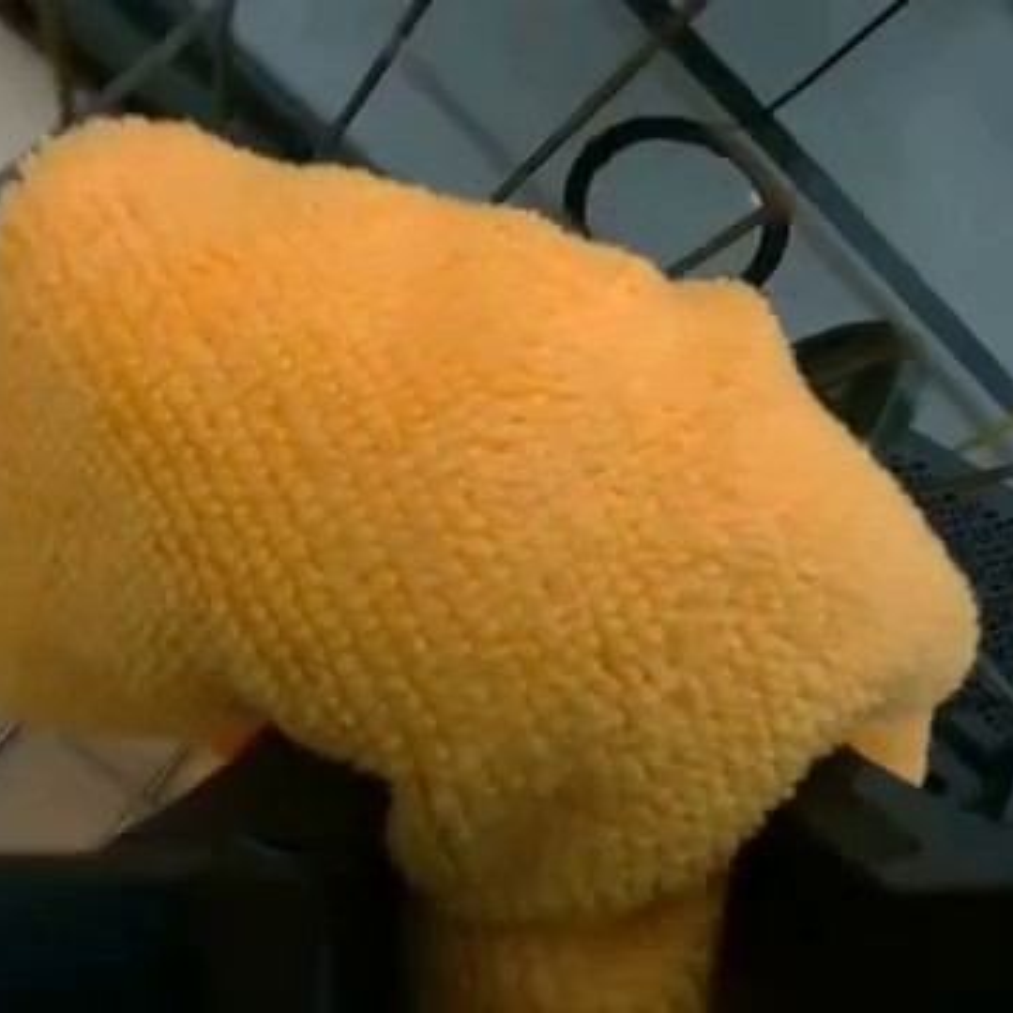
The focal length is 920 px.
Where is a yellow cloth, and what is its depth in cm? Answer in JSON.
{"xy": [420, 493], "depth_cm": 7.2}
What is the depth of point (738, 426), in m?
0.078
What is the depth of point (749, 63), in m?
1.433
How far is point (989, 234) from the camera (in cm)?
161.4
